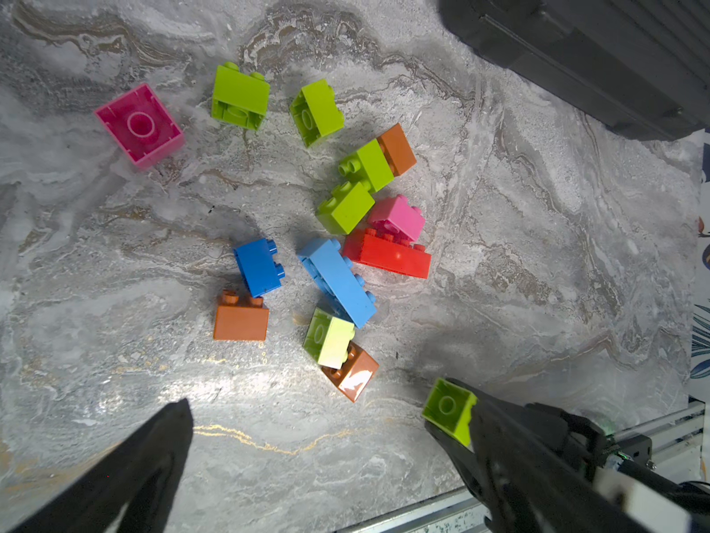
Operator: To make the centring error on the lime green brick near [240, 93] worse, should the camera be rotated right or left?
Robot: right
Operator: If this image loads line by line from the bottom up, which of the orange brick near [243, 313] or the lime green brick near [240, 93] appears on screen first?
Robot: the orange brick
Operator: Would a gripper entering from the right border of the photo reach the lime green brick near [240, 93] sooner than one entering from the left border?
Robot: no
